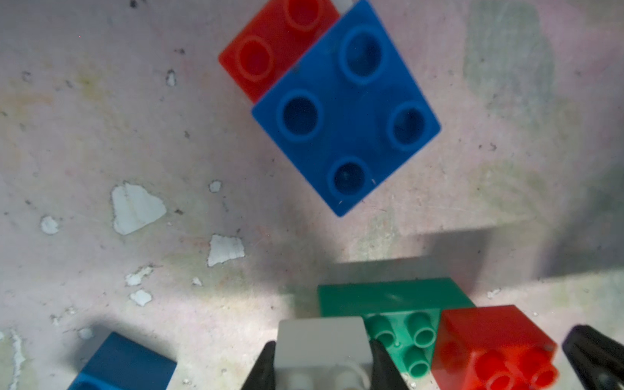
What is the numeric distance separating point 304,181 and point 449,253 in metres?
0.071

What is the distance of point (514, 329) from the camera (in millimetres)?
87

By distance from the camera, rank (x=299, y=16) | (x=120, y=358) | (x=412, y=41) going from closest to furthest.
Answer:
(x=299, y=16) < (x=412, y=41) < (x=120, y=358)

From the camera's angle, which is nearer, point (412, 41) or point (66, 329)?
point (412, 41)

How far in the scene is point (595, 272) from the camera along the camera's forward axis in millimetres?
117

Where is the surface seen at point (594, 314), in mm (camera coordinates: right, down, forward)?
(148, 58, 126)

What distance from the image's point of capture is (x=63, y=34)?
7.9cm

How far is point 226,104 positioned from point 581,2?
0.123 metres

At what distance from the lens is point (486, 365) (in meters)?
0.079

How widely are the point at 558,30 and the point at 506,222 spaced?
0.222 ft

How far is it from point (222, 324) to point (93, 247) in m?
0.057

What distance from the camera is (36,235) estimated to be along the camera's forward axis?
97 millimetres

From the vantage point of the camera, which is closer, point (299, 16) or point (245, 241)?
point (299, 16)

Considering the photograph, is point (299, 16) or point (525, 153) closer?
point (299, 16)

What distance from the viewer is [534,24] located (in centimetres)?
8.4

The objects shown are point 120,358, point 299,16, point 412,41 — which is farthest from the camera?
point 120,358

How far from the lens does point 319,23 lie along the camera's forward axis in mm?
62

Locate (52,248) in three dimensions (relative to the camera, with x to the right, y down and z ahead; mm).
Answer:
(-96, 19, 99)

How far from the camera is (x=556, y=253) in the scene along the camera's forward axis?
113 millimetres

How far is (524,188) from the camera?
0.102 m

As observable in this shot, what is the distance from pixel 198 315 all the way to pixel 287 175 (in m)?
0.069

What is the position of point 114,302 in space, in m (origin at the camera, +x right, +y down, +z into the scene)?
(-0.080, 0.041, 0.107)

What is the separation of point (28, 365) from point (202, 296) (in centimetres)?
8.3
